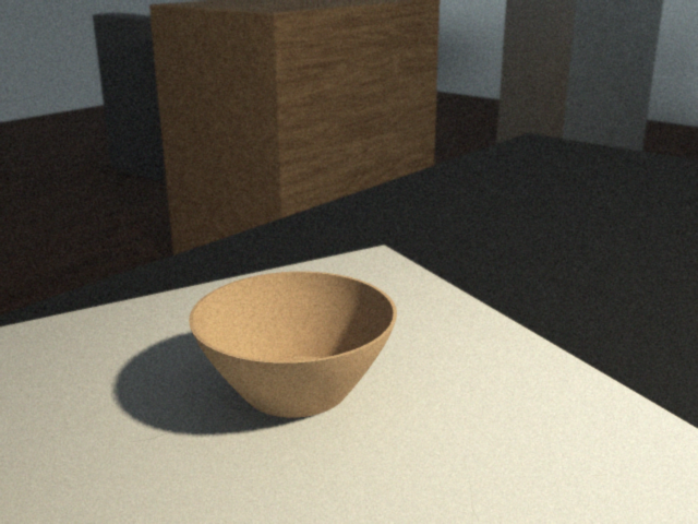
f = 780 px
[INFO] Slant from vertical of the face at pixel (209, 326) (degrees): 26°
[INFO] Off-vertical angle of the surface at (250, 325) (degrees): 30°
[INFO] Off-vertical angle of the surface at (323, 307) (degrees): 28°
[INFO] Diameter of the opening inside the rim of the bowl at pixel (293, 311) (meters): 0.12 meters
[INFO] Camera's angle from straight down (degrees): 68°
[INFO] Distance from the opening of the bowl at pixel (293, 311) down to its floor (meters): 0.05 meters
